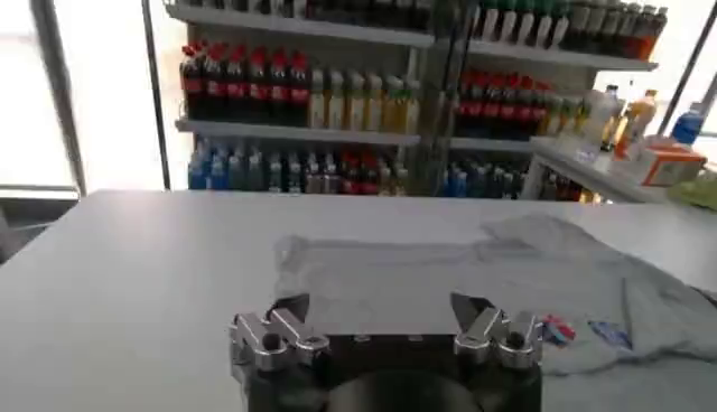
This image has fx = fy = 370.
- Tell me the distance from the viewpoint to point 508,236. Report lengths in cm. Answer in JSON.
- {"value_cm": 61.2}
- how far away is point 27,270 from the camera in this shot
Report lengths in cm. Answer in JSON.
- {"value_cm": 41.0}
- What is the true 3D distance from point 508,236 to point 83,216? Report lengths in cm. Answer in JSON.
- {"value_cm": 64.8}
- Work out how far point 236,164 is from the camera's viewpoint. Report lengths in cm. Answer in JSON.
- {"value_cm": 136.1}
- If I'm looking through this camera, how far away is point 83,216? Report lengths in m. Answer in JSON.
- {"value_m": 0.524}
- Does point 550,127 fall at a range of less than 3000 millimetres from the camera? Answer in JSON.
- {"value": true}
